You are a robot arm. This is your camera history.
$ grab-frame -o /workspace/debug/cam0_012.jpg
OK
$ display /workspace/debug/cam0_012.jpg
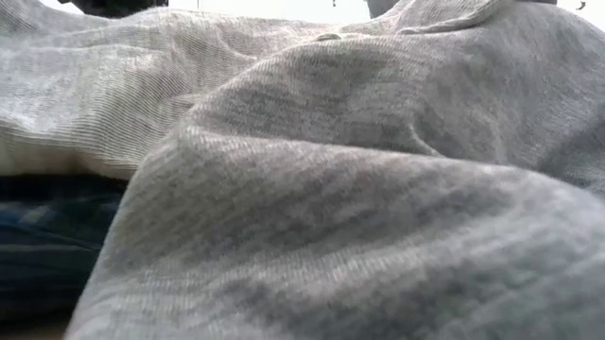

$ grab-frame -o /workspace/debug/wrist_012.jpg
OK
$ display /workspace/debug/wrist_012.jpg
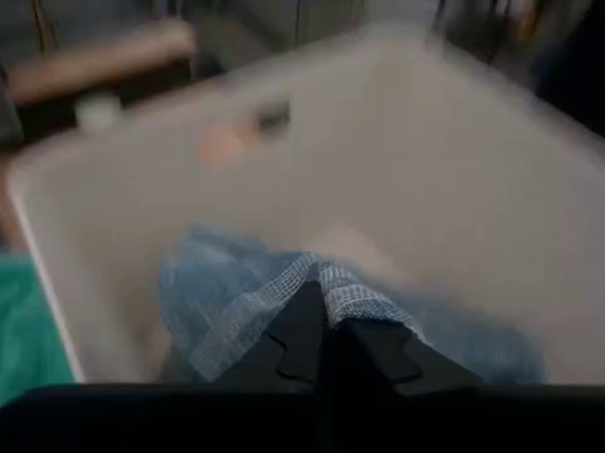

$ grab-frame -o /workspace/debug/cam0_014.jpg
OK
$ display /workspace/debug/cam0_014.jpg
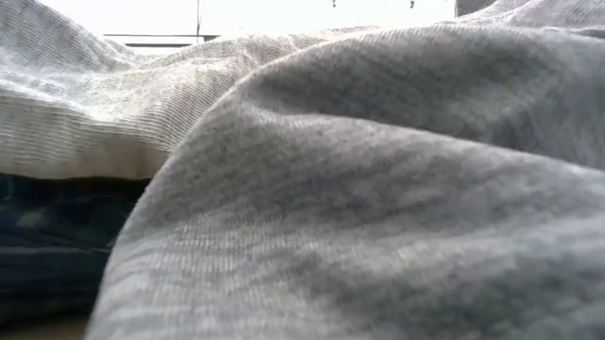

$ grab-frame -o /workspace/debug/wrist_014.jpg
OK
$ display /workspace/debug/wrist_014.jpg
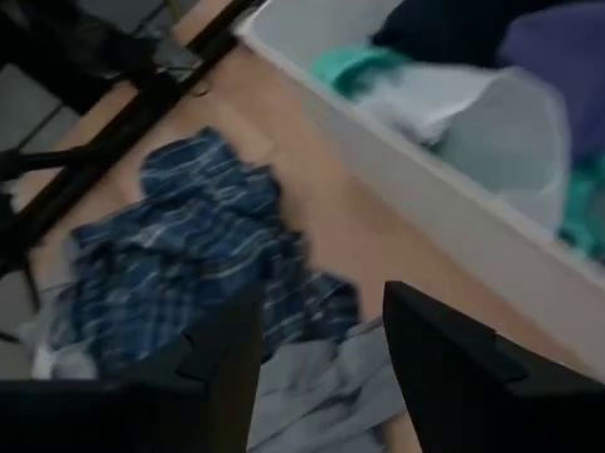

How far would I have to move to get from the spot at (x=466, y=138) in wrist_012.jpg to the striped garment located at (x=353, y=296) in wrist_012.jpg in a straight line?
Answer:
approximately 267 millimeters
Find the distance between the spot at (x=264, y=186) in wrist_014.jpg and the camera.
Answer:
approximately 472 millimeters
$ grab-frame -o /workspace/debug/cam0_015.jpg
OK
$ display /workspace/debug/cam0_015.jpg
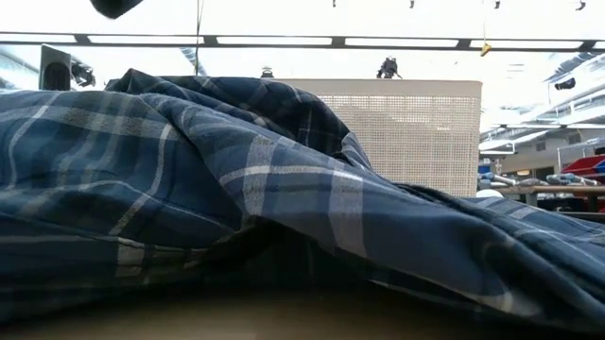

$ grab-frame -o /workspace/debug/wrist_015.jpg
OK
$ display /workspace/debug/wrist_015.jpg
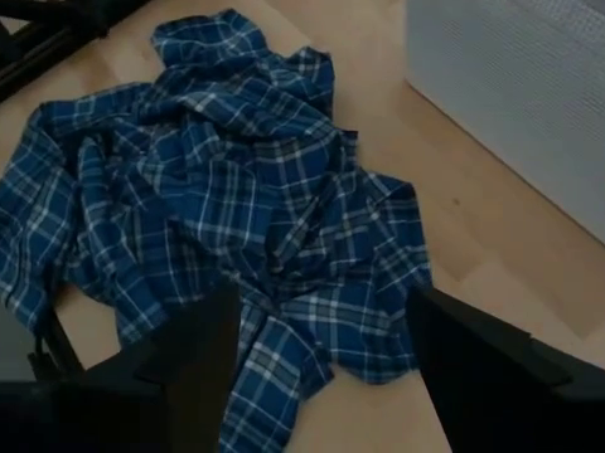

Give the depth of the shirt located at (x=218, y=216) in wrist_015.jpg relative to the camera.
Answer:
approximately 330 millimeters
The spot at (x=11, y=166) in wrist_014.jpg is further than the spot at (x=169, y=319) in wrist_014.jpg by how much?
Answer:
approximately 87 millimeters
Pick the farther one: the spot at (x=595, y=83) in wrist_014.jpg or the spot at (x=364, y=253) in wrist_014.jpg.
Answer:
the spot at (x=364, y=253) in wrist_014.jpg
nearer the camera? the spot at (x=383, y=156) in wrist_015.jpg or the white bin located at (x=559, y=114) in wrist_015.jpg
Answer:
the white bin located at (x=559, y=114) in wrist_015.jpg
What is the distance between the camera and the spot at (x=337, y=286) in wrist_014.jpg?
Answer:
approximately 428 millimeters
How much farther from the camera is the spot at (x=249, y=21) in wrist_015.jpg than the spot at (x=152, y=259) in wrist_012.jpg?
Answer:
198 millimeters
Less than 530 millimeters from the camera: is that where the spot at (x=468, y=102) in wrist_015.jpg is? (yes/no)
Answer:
yes
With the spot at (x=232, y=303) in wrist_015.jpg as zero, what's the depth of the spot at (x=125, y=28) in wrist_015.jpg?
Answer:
approximately 464 millimeters
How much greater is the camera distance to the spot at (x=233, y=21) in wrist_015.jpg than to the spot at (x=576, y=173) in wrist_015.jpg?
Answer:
approximately 159 millimeters
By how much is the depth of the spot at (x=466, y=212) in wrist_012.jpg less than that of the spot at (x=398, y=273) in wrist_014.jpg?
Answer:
78 millimeters
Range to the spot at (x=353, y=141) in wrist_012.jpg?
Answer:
approximately 372 millimeters
